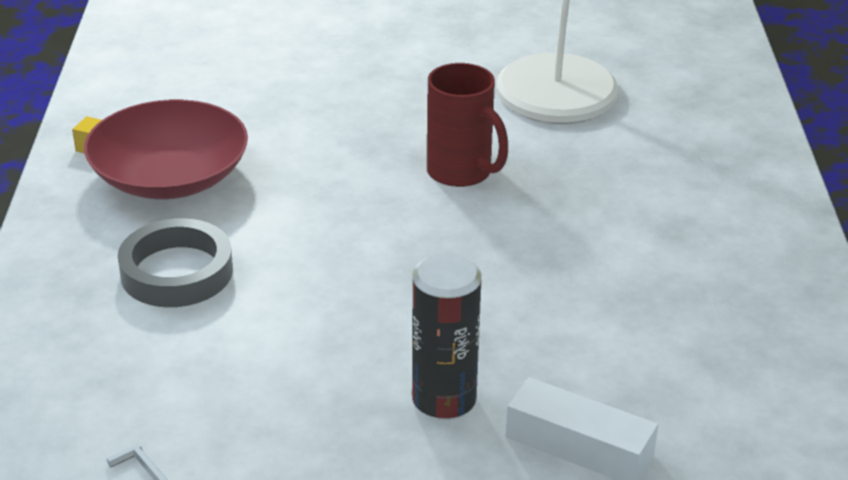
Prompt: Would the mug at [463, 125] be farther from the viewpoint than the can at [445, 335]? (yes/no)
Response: Yes

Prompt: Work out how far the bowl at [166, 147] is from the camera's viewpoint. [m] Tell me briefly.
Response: Roughly 1.51 m from the viewpoint.

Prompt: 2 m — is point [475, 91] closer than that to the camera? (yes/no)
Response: Yes

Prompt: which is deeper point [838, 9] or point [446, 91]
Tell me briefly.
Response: The more distant is point [838, 9].

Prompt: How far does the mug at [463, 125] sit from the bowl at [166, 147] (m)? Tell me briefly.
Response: Estimated: 0.31 m.

